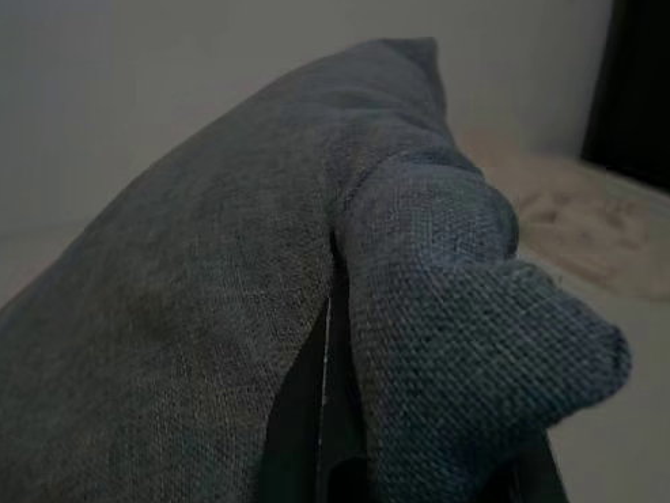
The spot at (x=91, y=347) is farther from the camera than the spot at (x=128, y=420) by 0.02 meters.
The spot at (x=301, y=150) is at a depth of 0.13 meters.
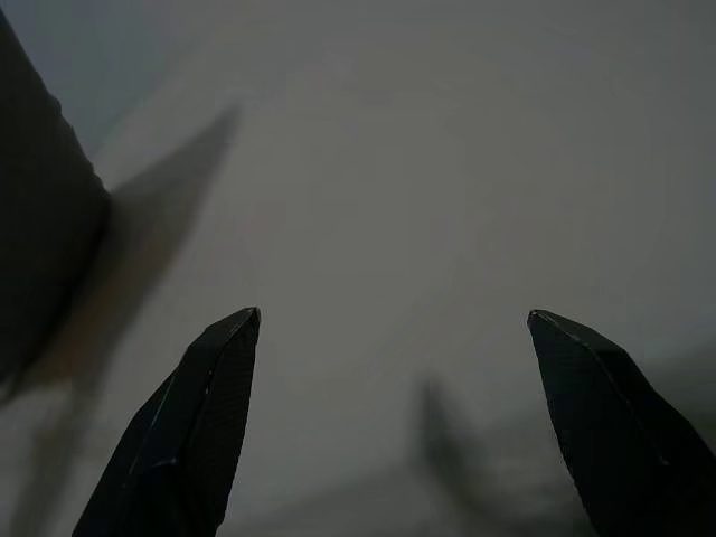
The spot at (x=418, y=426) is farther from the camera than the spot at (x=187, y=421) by 0.11 meters.
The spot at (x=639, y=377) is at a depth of 0.08 meters.
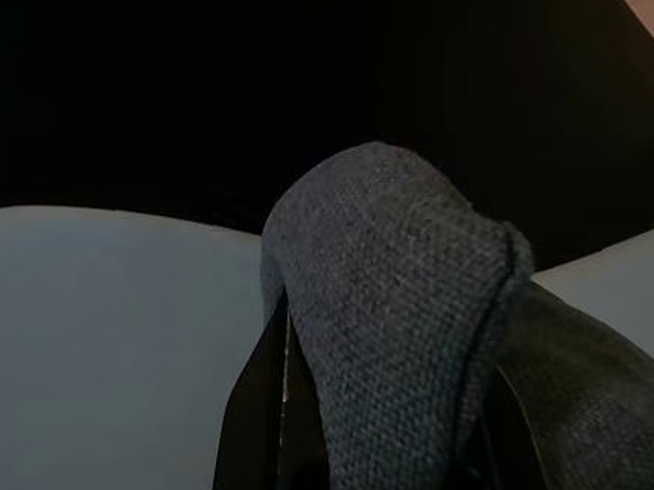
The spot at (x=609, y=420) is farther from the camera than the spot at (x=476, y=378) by 0.03 meters.
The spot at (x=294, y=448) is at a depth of 0.07 meters.
